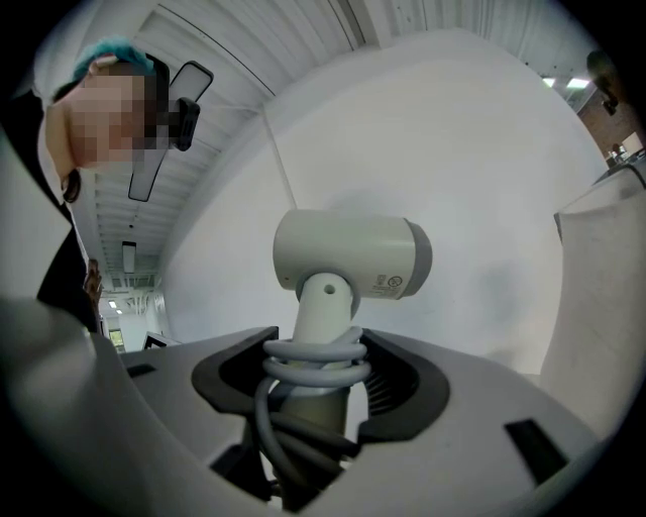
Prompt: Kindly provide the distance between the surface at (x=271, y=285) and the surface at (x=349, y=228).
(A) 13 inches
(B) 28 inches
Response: (B)

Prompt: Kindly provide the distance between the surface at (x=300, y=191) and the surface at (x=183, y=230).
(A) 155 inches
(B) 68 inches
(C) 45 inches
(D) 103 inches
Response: (B)

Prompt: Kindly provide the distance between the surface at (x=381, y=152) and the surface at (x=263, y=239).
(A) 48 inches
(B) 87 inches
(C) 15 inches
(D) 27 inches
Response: (D)

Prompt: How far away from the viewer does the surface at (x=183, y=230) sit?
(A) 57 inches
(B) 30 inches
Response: (A)

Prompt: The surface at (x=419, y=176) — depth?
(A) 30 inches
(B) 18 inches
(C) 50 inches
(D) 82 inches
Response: (B)

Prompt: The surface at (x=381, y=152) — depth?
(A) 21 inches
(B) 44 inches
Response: (A)

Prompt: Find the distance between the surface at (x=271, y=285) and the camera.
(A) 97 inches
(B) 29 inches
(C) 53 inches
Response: (B)

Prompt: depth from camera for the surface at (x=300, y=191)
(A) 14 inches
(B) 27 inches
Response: (B)

